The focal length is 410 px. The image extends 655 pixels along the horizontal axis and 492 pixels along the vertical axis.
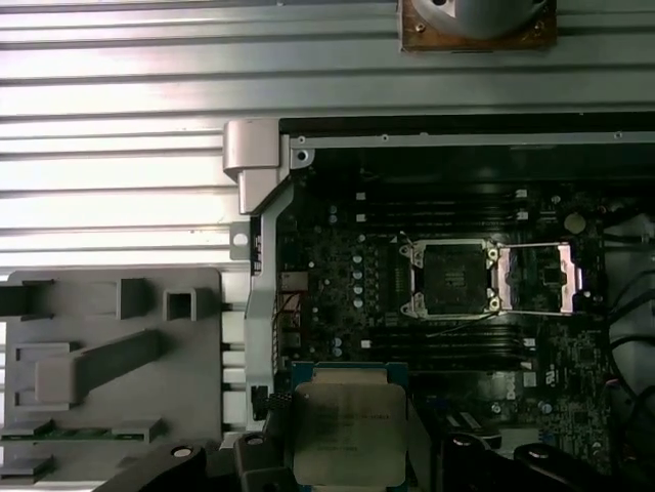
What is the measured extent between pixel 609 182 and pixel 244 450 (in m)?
0.426

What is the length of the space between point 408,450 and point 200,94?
39.7 cm

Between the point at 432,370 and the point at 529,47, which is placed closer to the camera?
the point at 432,370

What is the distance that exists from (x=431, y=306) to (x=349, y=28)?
0.978 ft

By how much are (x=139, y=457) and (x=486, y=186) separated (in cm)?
42.2

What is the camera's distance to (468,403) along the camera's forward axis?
377 mm

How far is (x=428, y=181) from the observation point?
0.384 meters

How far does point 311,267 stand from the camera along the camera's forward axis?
386 millimetres

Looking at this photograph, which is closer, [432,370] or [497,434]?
[497,434]

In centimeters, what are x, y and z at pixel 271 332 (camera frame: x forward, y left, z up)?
(23.6, 3.1, -4.8)

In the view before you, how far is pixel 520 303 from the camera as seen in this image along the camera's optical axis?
1.247 ft

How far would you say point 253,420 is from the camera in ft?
0.770

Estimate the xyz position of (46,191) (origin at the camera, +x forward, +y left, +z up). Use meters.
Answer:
(0.422, 0.293, 0.062)

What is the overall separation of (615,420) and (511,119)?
31.9 centimetres

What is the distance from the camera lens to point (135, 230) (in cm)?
41.6

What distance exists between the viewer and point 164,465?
0.095 metres

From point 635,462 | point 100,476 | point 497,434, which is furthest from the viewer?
point 100,476

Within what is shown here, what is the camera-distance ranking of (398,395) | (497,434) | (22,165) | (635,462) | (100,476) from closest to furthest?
(398,395) → (497,434) → (635,462) → (100,476) → (22,165)

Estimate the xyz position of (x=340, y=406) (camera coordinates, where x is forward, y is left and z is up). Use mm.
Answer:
(152, -6, -59)

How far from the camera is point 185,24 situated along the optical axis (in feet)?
1.405

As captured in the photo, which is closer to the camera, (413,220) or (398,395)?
(398,395)

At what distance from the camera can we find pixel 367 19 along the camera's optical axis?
1.388 ft

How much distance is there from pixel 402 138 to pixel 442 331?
0.209 metres
